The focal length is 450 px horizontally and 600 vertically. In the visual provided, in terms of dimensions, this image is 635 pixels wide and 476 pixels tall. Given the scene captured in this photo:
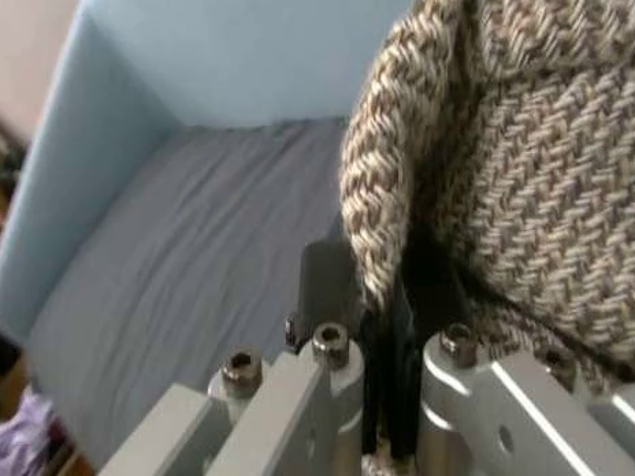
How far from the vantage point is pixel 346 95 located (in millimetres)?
859

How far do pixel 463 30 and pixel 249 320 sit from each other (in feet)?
2.016

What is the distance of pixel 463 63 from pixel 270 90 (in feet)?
3.032

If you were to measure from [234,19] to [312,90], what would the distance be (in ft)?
0.680

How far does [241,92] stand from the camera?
1080 mm

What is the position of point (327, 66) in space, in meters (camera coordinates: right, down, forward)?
(0.020, -0.245, 0.844)

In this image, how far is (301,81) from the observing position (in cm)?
91.6

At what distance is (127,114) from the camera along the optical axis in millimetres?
1319

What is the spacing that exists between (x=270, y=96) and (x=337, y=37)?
27.5cm

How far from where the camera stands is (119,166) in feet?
4.260

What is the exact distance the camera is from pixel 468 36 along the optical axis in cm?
11.7

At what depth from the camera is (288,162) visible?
0.927m

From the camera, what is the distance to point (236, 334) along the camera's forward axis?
2.279 feet

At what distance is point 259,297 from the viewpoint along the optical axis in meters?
0.718

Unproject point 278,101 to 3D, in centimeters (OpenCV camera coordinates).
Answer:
(-8.8, -23.2, 101.0)

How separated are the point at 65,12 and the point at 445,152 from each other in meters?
1.777

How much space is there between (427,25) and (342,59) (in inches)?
28.59

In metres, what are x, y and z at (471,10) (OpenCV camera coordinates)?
(0.041, -0.045, 0.116)
